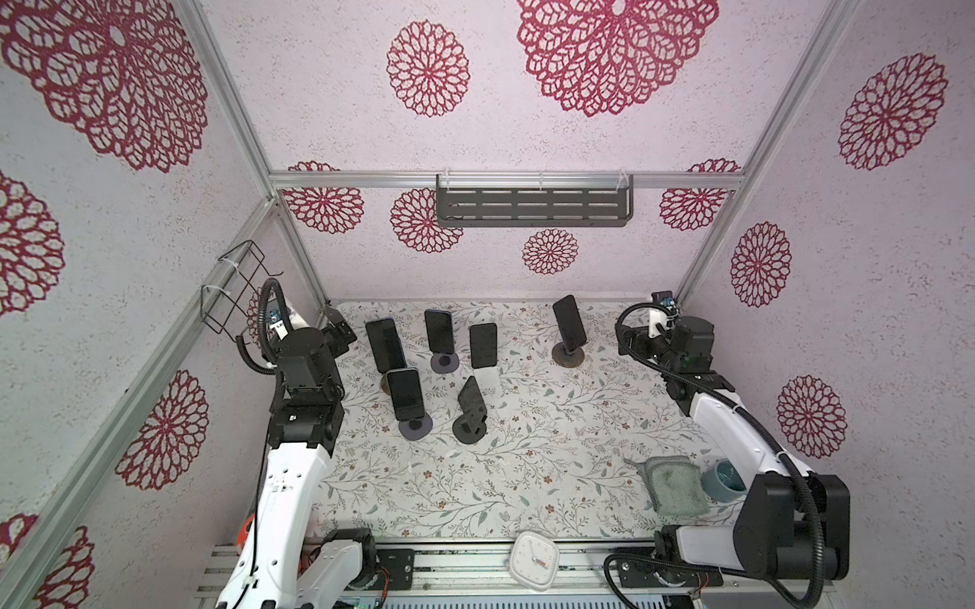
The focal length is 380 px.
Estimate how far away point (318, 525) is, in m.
0.81
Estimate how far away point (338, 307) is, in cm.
123.6
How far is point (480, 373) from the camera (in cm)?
105.4
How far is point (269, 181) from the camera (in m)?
0.93
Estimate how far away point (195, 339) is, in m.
0.69
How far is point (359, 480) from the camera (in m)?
0.87
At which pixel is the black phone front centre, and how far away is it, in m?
(472, 402), 0.875 m
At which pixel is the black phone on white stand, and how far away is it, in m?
(482, 333), 0.960 m
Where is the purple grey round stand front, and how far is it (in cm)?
(413, 430), 95.2 cm
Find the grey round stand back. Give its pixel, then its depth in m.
(444, 364), 1.084 m
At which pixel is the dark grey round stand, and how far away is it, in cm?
(468, 429), 88.6 cm
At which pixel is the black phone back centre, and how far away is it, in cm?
(441, 334), 99.6 cm
